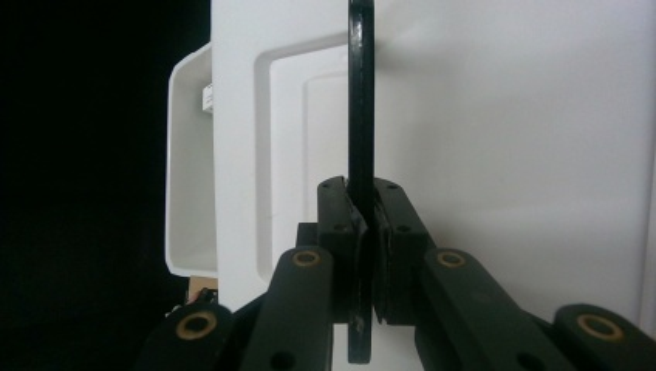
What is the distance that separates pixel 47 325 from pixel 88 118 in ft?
2.028

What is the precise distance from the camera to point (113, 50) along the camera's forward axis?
3.597 feet

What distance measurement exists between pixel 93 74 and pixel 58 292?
2.200 feet

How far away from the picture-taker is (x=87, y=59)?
3.425 feet

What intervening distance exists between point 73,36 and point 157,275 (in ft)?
2.654

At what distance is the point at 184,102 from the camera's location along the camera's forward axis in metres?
0.397

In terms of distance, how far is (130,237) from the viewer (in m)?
1.128

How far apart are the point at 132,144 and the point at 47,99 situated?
0.822 feet

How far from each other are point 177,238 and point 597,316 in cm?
38.3

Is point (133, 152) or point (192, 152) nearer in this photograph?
point (192, 152)

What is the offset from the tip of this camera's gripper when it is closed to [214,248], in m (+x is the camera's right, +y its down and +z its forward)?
(-0.143, 0.068, 0.285)

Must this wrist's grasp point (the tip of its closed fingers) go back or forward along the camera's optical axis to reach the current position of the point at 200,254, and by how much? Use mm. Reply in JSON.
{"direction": "forward", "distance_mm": 269}

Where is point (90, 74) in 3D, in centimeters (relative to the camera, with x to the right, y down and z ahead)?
(-74.6, -34.7, 105.1)

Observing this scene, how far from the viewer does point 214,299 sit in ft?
1.368

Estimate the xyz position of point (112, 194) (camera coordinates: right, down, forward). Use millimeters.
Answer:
(-705, 29, 1095)

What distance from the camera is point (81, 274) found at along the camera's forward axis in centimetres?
101.9

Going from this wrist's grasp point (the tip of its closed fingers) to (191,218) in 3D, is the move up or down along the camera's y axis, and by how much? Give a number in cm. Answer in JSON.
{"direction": "down", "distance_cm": 3.2}

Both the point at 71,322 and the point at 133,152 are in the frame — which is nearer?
the point at 71,322

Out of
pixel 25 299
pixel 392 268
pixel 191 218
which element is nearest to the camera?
pixel 392 268

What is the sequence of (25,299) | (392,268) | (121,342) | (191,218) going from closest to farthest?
(392,268)
(191,218)
(25,299)
(121,342)

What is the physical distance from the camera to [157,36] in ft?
3.933

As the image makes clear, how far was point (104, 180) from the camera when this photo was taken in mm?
1080

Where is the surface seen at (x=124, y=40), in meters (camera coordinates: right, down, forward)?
(-0.682, -0.485, 1.123)

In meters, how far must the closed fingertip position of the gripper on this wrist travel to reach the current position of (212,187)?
0.332

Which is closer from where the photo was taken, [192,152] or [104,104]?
[192,152]

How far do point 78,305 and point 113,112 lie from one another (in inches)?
24.02

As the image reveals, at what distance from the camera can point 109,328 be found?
3.425 feet
